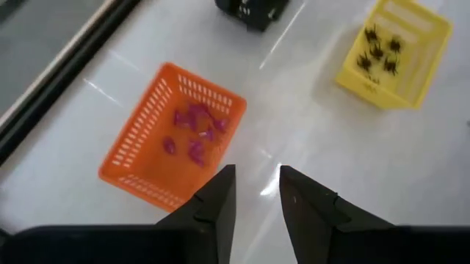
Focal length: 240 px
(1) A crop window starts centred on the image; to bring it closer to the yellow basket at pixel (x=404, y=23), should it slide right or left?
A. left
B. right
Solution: B
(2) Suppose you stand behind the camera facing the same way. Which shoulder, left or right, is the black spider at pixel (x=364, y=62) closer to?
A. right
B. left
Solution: A
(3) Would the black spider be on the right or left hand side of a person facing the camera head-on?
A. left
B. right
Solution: A
